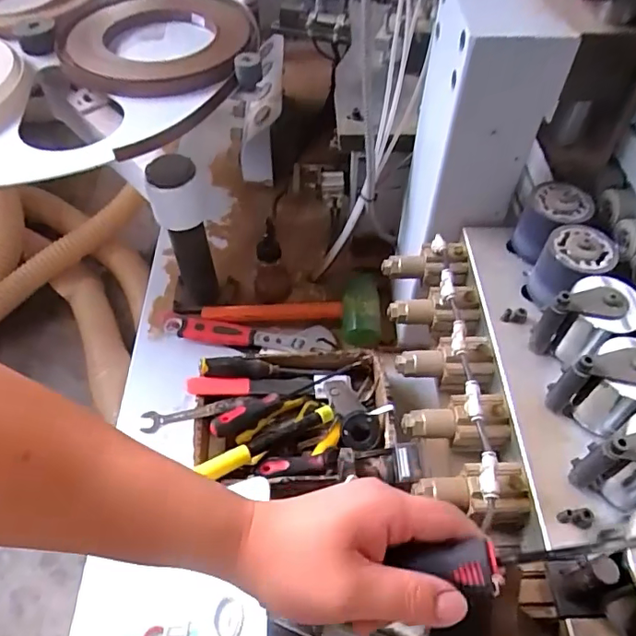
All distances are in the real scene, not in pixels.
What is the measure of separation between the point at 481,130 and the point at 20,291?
1589mm

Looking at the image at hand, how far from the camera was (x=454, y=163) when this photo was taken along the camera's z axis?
628mm

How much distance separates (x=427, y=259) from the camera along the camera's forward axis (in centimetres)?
65.4

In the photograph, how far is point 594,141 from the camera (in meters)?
0.613

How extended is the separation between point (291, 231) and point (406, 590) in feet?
3.231

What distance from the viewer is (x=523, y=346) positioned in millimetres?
566

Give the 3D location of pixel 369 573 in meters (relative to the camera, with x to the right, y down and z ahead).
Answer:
(0.027, 0.137, 0.278)

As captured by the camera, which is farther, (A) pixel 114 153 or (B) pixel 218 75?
(B) pixel 218 75

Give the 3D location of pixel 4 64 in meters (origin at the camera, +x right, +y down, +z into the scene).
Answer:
(-0.534, -0.430, 0.883)

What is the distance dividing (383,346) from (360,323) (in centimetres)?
7.4

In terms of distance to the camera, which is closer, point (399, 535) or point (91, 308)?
point (399, 535)

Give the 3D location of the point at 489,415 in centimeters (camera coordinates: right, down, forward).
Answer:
(17.5, 9.9, 52.8)

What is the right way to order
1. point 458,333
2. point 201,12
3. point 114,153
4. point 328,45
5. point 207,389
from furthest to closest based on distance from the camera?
1. point 328,45
2. point 201,12
3. point 207,389
4. point 114,153
5. point 458,333

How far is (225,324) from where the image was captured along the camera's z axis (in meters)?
0.926

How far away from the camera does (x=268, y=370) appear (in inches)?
32.21

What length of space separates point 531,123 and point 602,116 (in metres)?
0.089

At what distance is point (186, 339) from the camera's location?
0.912 metres

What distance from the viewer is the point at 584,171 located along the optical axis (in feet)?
2.121

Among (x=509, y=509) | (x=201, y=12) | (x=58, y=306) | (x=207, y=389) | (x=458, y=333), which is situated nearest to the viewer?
(x=509, y=509)

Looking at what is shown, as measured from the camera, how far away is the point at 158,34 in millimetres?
1005

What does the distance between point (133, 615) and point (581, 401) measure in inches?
23.47

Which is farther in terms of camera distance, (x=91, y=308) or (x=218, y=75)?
(x=91, y=308)

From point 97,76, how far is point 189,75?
5.81 inches
